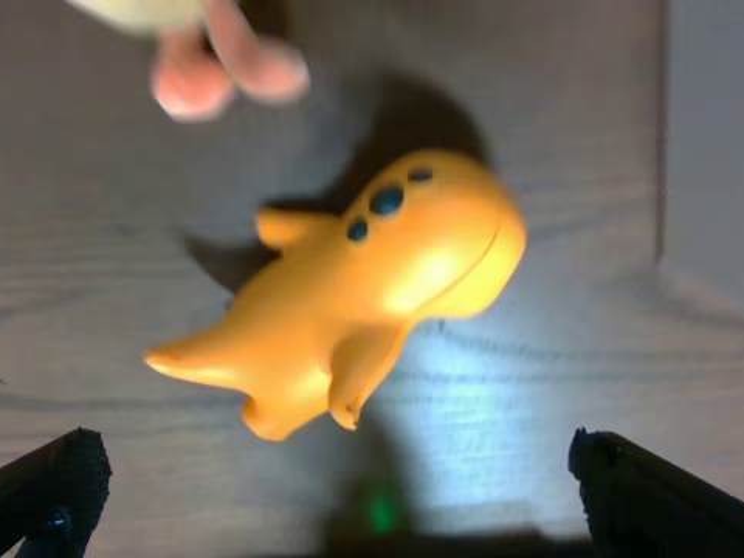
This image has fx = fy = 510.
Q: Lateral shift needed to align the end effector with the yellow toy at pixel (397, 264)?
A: 22 millimetres right
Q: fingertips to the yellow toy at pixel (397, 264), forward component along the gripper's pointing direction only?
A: 90 millimetres
